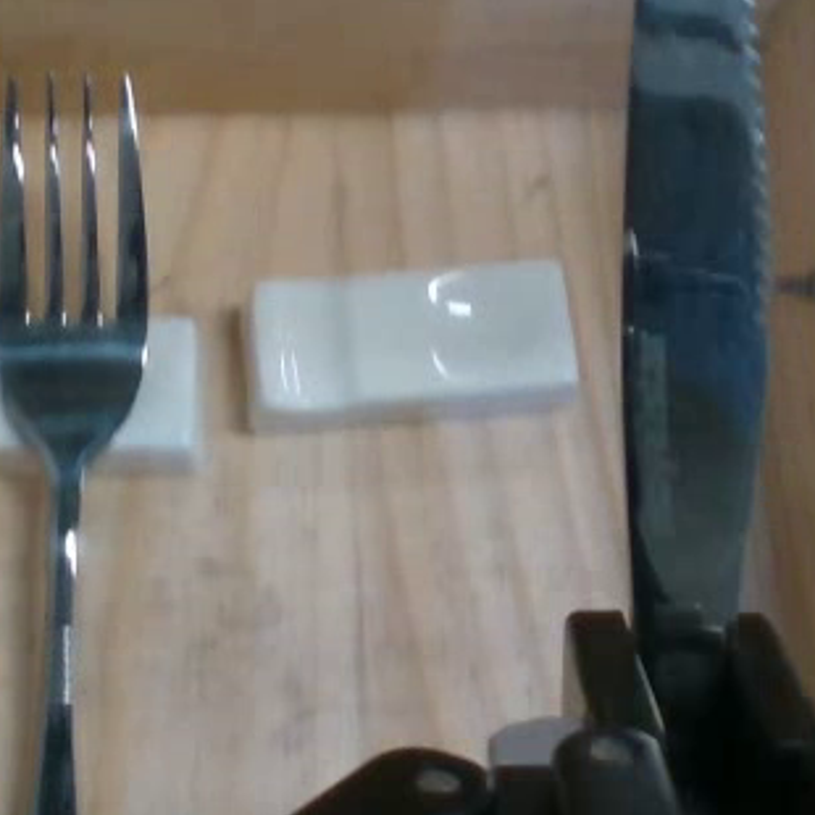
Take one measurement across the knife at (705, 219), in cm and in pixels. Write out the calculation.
Real size ~ 1.5 cm
Opposite edges: (627, 219), (766, 219)
Apparent size = 766 - 627 = 139 px
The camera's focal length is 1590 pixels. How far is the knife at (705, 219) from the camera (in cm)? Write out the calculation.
Distance = focal length * real size / apparent size = 1590 * 1.5 / 139 = 17.2 cm
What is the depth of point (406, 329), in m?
0.371
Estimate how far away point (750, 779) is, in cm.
15.7
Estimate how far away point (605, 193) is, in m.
0.405
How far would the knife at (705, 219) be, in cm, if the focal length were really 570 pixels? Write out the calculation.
Distance = focal length * real size / apparent size = 570 * 1.5 / 139 = 6.2 cm
